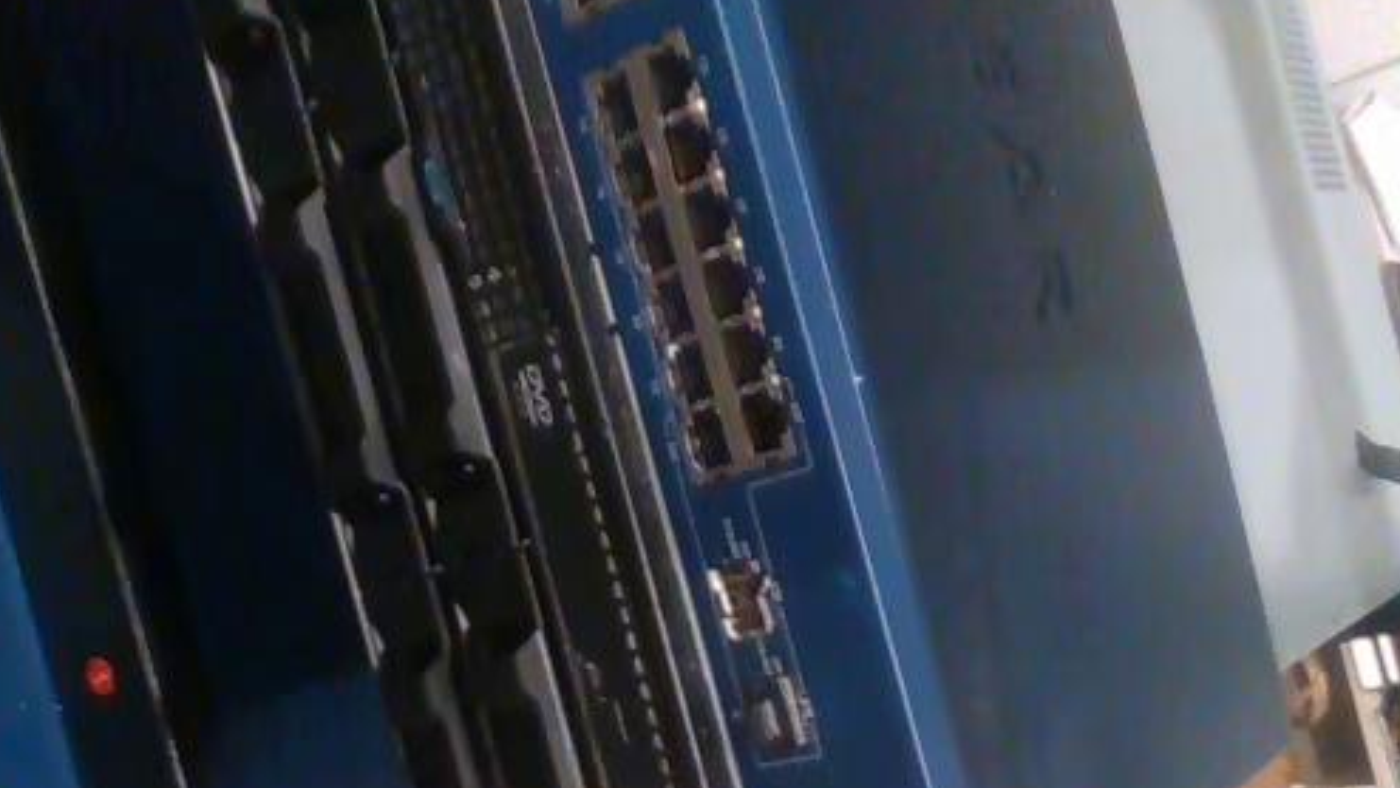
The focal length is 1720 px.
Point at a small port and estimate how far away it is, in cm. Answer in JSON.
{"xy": [741, 585], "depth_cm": 35.8}
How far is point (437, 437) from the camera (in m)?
0.382
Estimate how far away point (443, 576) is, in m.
0.395
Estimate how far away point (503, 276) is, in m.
0.369
